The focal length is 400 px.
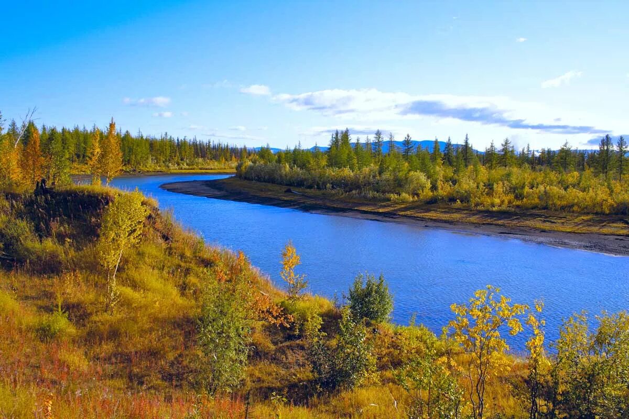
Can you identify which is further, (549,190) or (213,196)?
(213,196)

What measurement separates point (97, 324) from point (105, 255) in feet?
7.14

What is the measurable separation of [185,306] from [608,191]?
4847 cm

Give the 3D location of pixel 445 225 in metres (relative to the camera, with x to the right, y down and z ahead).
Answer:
(14.63, 1.84, 44.22)

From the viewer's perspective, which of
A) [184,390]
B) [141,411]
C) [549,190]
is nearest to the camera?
[141,411]

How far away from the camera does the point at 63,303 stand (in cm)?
1247

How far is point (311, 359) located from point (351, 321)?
62.8 inches

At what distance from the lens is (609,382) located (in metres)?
7.25

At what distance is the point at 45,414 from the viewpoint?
587 cm

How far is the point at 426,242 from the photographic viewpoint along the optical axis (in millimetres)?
35969

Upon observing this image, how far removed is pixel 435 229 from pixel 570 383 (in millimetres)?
35610

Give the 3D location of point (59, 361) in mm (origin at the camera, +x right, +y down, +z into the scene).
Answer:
(-5951, 3541, 9258)

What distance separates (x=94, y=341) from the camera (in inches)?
429

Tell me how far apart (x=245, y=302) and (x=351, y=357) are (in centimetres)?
324

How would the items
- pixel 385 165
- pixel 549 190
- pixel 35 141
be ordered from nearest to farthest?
pixel 35 141 → pixel 549 190 → pixel 385 165

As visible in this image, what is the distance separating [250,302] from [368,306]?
190 inches

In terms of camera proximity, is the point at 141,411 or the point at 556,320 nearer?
the point at 141,411

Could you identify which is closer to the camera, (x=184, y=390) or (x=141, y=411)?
(x=141, y=411)

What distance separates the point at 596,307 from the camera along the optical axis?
19.9 metres

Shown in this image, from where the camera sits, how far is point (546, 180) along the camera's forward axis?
50.6 m

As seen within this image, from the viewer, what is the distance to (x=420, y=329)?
1462 cm

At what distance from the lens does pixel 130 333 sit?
11625 millimetres

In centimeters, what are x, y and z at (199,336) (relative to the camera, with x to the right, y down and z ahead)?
(-259, 286, 892)
